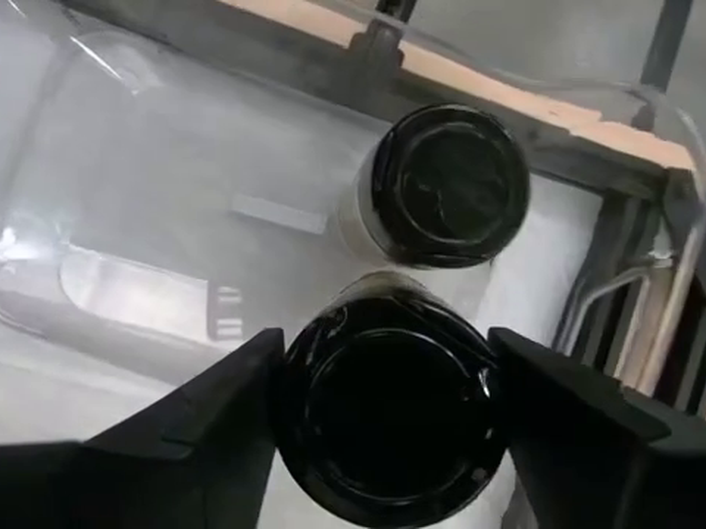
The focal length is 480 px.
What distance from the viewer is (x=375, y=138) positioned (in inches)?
9.25

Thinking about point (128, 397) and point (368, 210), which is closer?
point (368, 210)

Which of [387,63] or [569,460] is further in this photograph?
[387,63]

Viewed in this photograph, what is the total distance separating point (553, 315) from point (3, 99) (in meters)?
0.285

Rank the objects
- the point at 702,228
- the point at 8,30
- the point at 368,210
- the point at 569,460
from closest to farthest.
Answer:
the point at 569,460
the point at 368,210
the point at 8,30
the point at 702,228

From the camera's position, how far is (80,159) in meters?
0.218

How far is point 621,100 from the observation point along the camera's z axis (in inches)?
9.84

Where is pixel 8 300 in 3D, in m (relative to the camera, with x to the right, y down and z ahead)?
(-0.160, 0.017, 0.215)

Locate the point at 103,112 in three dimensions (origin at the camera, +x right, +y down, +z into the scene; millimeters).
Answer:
(-117, -71, 219)

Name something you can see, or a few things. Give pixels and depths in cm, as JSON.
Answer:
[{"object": "dark-capped jar", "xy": [396, 404], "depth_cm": 8.7}]

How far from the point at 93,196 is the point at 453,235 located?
0.176 metres

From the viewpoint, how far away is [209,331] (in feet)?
0.744

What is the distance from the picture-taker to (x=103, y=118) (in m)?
0.219

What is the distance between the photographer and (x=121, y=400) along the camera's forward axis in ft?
0.729

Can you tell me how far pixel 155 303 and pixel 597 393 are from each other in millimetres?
200

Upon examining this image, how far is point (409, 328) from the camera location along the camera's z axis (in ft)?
0.291

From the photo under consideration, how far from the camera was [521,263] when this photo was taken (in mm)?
245

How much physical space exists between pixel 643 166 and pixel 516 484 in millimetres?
174
